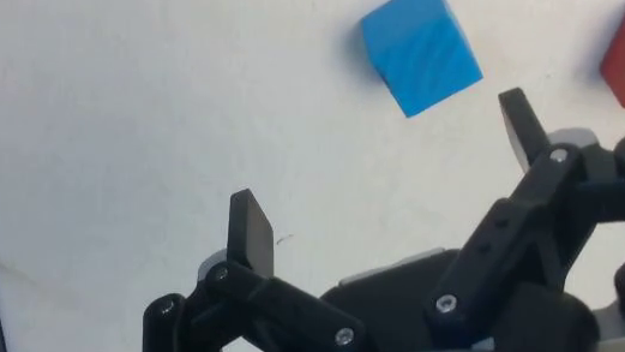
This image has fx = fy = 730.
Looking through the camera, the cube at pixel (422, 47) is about 41 cm away.
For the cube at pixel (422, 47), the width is 5 cm.
